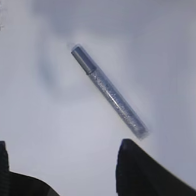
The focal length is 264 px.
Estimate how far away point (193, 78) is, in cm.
29.4
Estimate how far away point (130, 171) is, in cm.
9.9
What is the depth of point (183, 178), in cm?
31.6
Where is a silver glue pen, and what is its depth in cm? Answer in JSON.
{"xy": [110, 92], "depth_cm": 29.8}
